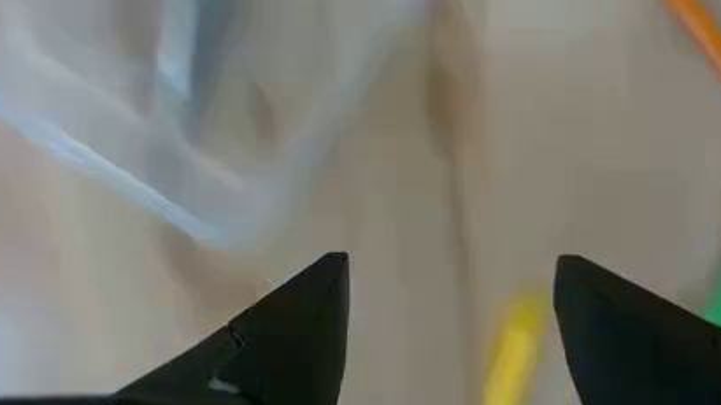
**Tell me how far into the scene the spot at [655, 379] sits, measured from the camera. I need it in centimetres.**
7.0 cm

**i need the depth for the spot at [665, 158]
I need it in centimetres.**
20.1 cm

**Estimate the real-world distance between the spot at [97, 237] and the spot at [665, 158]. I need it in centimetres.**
22.7 cm

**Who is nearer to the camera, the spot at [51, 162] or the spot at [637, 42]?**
The spot at [637, 42]

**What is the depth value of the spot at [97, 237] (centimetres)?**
24.2 cm

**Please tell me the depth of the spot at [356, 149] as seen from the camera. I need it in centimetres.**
21.6 cm

